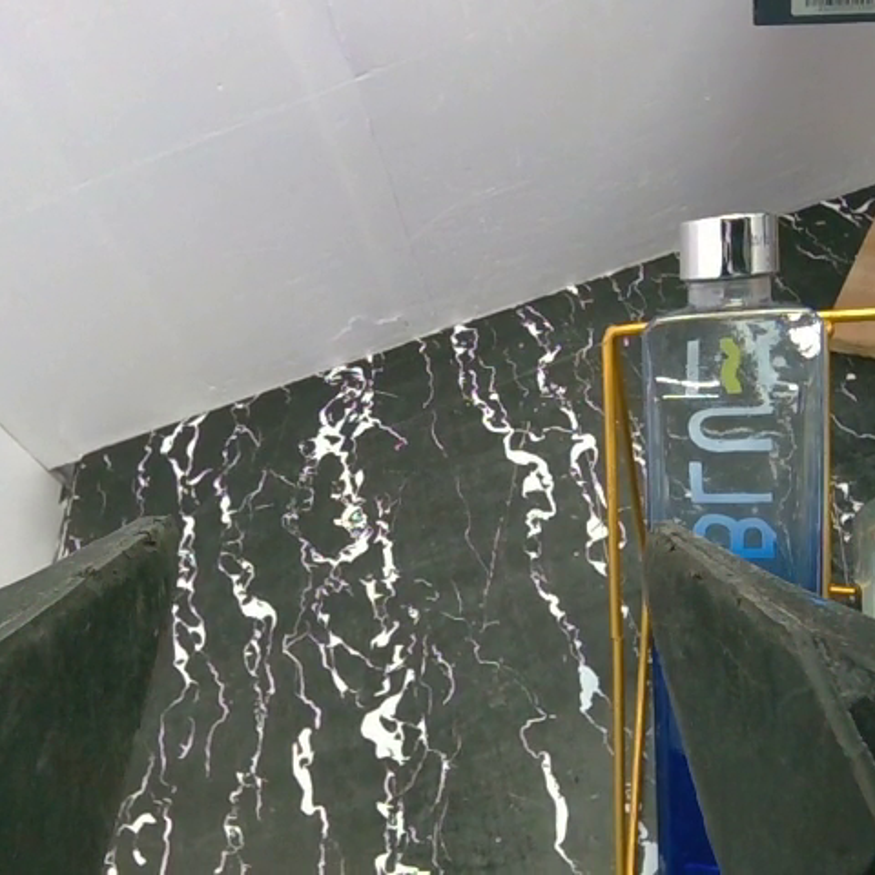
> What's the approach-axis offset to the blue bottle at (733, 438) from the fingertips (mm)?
~101 mm
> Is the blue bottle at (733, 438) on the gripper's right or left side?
right
